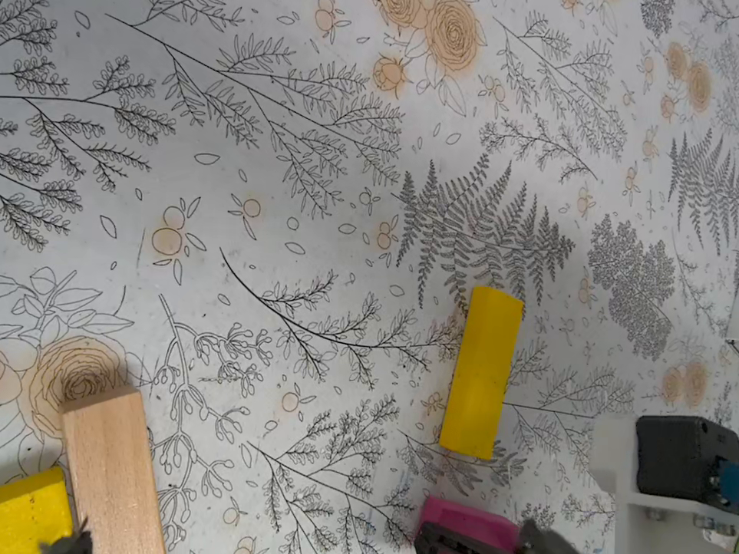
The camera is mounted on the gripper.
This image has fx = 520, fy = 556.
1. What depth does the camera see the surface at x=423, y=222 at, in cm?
Approximately 30.2 centimeters
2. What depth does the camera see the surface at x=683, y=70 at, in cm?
Approximately 47.4 centimeters
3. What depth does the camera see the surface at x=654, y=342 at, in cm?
Approximately 46.0 centimeters
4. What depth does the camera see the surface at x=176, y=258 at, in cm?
Approximately 21.5 centimeters
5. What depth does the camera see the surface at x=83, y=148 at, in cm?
Approximately 19.0 centimeters
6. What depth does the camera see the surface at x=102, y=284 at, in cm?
Approximately 19.7 centimeters
